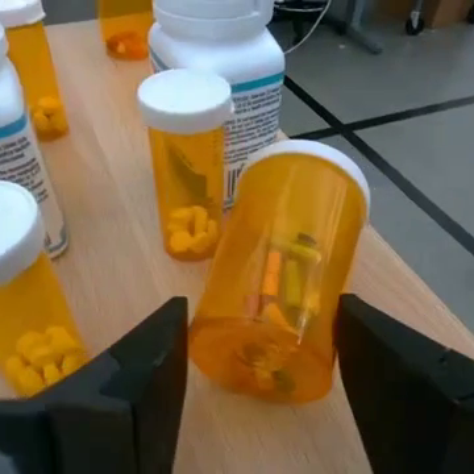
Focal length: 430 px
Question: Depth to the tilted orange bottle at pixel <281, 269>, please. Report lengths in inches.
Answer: Its depth is about 3.8 inches.

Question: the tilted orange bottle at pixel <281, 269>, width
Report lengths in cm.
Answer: About 3.3 centimetres, judging by the image.

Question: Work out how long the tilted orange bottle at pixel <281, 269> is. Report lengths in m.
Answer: around 0.070 metres

